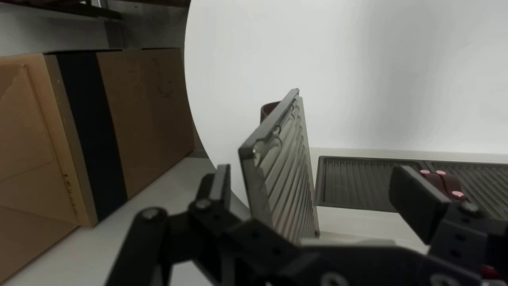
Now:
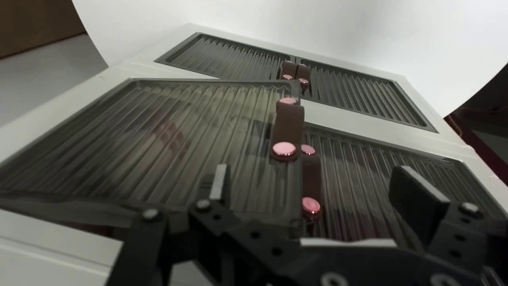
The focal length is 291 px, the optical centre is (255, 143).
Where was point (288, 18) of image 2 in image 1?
[402, 126]
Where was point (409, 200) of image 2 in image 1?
on the gripper
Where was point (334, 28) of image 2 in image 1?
[453, 126]
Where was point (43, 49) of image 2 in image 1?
[162, 180]
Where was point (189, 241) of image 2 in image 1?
on the gripper
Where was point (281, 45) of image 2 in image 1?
[400, 150]
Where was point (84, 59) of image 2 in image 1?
[195, 182]
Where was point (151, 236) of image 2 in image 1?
on the gripper
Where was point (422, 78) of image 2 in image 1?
out of view
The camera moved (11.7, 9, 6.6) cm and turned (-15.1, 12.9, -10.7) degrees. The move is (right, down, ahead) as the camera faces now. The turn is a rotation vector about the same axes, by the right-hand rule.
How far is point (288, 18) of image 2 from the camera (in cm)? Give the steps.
In image 1: (402, 126)
Lens distortion: small
Corrected for the turn = (402, 126) rotated by (15.1, -12.9, 10.7) degrees = (338, 72)
Parallax in y = 72 - 18 = 54 px
Pixels from centre = 72 - 143 = -71 px
Depth = (focal length * move down - pixels from centre * move ahead) / parallax = (291 * 9 - (-71) * 6.6) / 54 = (2619 - (-468.6)) / 54 = 3087.6 / 54 = 57.2 cm
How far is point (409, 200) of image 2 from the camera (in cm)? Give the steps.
In image 1: it moves with the camera, so can't triangulate
Estimated depth ≈ 14.2 cm
